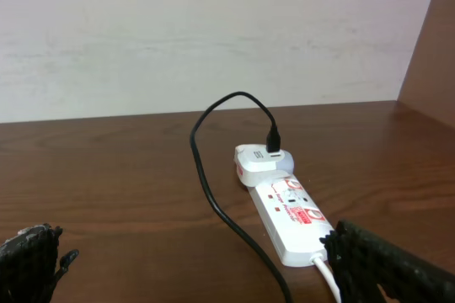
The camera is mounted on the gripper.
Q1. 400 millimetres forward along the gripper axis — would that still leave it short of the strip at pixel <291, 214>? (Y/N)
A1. N

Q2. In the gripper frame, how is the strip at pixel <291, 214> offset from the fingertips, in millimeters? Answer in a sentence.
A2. In the end effector's own frame, reaching the strip at pixel <291, 214> takes a move of 114 millimetres to the right, 119 millimetres down and 175 millimetres forward.

